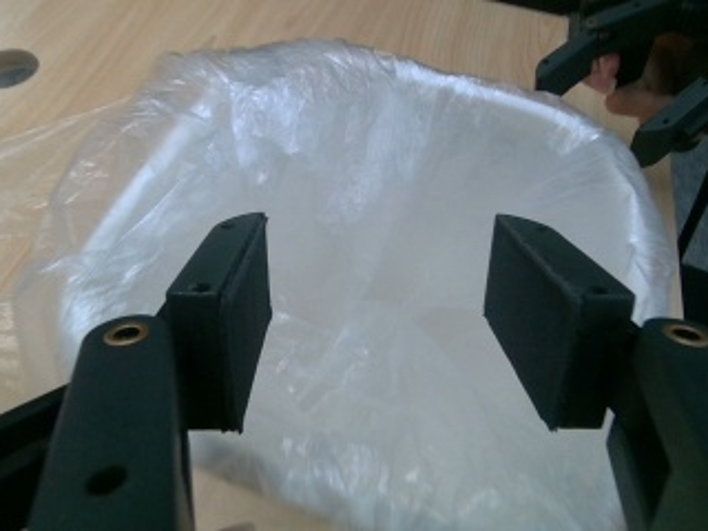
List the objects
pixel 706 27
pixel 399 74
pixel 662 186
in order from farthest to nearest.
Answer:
pixel 662 186 > pixel 706 27 > pixel 399 74

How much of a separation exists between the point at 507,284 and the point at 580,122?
67 mm

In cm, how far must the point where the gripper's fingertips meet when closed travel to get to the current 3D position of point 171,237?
5.8

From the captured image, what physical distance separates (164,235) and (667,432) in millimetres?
116

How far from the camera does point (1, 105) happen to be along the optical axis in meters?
0.352

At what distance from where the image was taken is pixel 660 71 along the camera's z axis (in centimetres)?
27.7

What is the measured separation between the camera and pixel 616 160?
0.133 meters

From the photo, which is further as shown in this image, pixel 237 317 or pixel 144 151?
pixel 144 151

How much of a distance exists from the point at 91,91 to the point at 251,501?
321mm

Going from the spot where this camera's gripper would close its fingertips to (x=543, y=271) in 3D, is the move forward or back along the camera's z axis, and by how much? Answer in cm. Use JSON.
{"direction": "back", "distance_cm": 2.0}

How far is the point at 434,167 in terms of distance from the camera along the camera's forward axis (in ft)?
0.542

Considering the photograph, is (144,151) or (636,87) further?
(636,87)

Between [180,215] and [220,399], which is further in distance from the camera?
[180,215]

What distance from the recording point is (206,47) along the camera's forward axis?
40.2cm

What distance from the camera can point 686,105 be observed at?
19.7 cm

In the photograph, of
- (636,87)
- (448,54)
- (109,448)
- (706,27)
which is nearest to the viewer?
(109,448)

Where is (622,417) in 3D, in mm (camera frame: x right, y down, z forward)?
(43, 24, 76)

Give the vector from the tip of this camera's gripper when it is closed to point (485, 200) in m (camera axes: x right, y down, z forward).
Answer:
(0.042, -0.018, 0.060)

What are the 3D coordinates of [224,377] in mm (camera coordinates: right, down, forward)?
(-21, 18, 78)

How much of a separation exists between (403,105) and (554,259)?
0.279 feet

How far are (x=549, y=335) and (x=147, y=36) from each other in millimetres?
437

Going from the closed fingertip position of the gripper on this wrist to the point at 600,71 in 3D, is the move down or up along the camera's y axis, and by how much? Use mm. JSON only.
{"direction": "up", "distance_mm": 102}

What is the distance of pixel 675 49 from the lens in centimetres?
27.0

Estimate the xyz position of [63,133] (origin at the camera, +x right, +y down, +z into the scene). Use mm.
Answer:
(-208, -94, 339)

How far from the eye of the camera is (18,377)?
24.6 cm

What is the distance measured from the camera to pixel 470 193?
0.552ft

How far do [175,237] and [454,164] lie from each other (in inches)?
3.66
